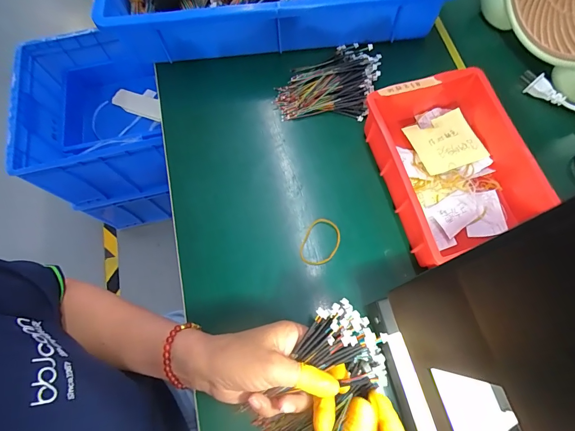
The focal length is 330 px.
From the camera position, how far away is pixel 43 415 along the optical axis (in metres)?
0.218

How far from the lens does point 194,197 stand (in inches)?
15.21

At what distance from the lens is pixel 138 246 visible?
1156mm

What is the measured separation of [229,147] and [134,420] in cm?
29.4

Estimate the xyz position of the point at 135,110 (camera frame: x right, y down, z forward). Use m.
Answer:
(-0.464, -0.320, 1.005)

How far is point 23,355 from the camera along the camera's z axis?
0.226m

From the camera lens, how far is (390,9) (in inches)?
16.21

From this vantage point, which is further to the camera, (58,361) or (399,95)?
(399,95)

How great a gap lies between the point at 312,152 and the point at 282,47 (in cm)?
16.7

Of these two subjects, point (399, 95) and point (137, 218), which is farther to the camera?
point (137, 218)

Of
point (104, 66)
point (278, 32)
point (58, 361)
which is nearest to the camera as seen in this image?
point (58, 361)

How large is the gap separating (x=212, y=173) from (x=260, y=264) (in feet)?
0.412

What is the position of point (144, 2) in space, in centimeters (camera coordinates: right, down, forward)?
(-19.6, -29.2, 45.0)

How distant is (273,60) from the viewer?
18.25 inches

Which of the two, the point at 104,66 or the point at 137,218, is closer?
the point at 104,66

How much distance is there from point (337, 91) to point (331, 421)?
366mm

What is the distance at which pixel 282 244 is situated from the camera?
365 mm

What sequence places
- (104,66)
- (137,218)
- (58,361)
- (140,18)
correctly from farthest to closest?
(137,218) → (104,66) → (140,18) → (58,361)

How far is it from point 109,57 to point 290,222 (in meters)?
0.826

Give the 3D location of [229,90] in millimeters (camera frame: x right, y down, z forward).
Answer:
(-78, -167, 439)

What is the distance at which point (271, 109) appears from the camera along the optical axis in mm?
428

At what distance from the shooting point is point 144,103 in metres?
1.019

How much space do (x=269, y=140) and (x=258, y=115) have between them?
0.041m
